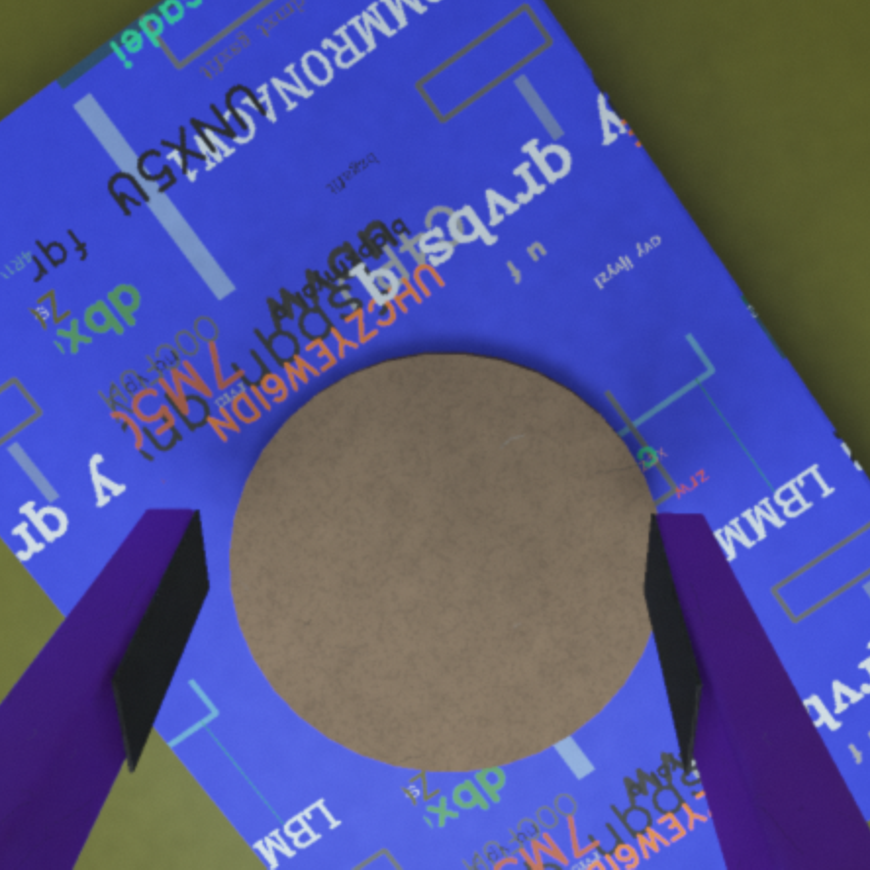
> Find the depth of the coaster at (443, 561). Use centimeters. Round it. Say it as you would aloud.
nineteen centimetres
> With a tolerance of 3 centimetres, is the gripper pointed at the coaster at (443, 561)? (Y/N)
Y
> If we only count the gripper's forward direction, how far is the book at (355, 232) from the fingertips, in centimeters? Round it. Say it as you would aloud.
four centimetres
> Do I correct left or right to get aligned with point (643, 59)?
right
> How far away from the fingertips is point (751, 488), in centimeters? Round it. Say it as you would aloud.
seven centimetres
> what correction lines the end effector up with the book at (355, 232)? horizontal and vertical
Use centimeters. Round it. Say it as you would aloud.
two centimetres left, five centimetres up
> Which way and how far, horizontally and vertically, to line the fingers up with point (492, 145), in centimeters? Round it. Say it as you would aloud.
one centimetre right, six centimetres up
